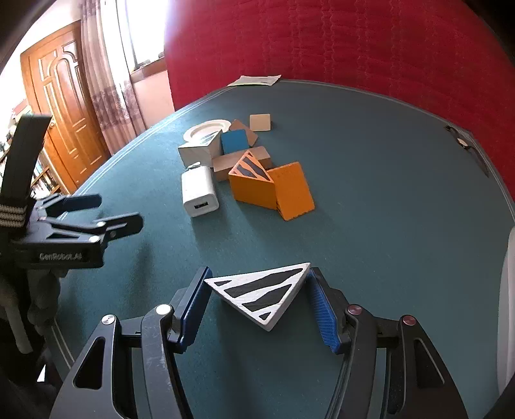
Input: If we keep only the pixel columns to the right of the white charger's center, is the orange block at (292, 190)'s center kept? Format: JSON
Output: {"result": "yes"}
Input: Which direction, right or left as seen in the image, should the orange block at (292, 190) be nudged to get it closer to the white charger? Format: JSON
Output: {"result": "left"}
